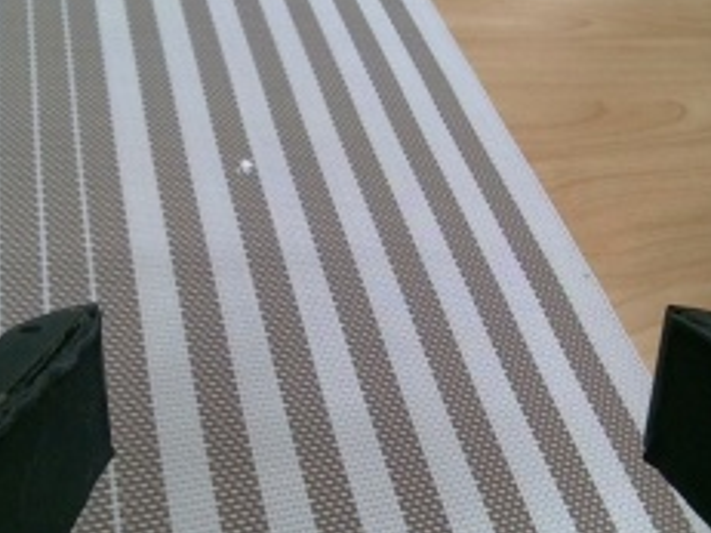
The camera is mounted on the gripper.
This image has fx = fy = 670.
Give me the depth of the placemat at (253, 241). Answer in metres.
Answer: Approximately 0.207 m.
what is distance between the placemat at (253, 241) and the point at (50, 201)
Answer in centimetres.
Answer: About 6.3 cm, straight-line.
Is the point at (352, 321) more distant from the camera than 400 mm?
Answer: No
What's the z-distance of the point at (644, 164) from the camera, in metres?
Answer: 0.276 m from the camera.
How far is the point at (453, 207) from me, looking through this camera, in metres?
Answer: Looks like 0.236 m.
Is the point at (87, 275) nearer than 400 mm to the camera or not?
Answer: Yes
